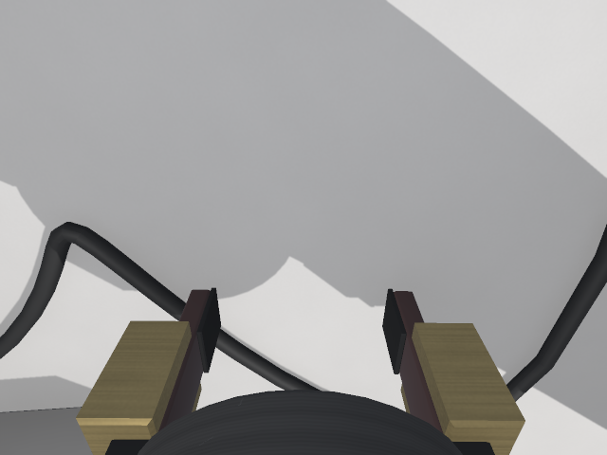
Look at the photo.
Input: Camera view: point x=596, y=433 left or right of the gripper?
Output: right
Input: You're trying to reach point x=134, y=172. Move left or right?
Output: left
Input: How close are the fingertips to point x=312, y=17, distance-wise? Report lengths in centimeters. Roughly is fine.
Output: 9 centimeters
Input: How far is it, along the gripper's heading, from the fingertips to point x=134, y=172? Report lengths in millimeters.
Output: 8 millimeters
